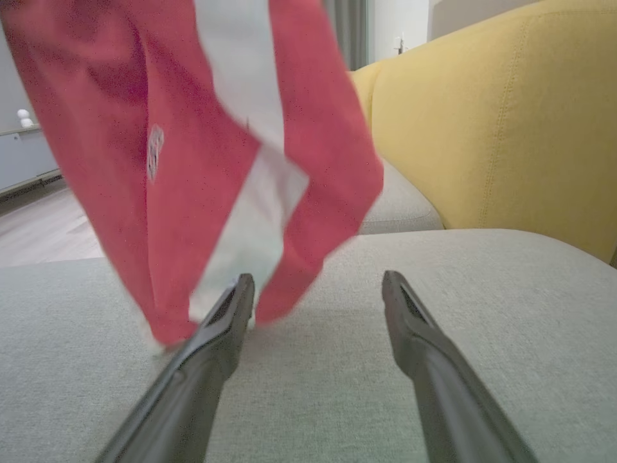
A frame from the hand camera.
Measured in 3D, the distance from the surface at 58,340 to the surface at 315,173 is 27.1cm.
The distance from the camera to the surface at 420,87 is 82.3cm.
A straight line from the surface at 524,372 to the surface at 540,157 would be 43.3cm long.
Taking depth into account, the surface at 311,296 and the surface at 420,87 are 72.7cm apart.
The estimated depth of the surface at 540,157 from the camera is 51.0cm.
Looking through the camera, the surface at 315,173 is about 19.0cm away.
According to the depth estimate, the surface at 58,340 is 27.0cm from the camera.
